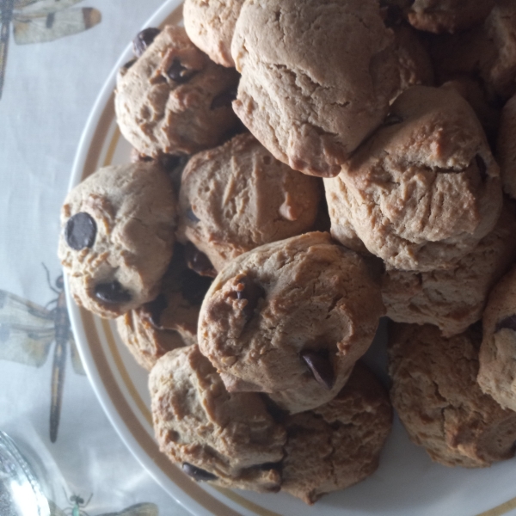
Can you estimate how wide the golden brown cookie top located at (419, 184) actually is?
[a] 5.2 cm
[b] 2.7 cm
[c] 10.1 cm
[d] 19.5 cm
a
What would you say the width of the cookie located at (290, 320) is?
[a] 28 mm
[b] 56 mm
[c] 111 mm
b
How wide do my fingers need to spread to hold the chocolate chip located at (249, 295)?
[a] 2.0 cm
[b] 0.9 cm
b
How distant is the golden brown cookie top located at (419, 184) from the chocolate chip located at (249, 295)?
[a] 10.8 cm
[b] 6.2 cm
b
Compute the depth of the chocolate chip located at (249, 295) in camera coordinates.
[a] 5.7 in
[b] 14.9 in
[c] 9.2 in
c
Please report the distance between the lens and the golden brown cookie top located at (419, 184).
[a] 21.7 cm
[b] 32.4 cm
a
